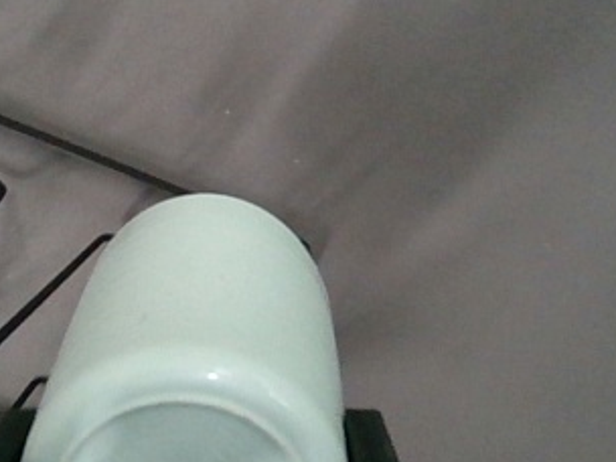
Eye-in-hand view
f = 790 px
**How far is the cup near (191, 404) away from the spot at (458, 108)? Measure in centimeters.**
The distance is about 23.4 cm.

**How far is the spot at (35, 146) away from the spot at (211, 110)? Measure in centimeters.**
The distance is about 7.3 cm.

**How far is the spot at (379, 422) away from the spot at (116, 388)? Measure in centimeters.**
The distance is about 5.8 cm.

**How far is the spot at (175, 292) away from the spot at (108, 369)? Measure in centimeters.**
The distance is about 2.4 cm.

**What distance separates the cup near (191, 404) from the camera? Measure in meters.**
It's roughly 0.120 m from the lens.

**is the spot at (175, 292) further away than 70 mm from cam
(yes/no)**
yes

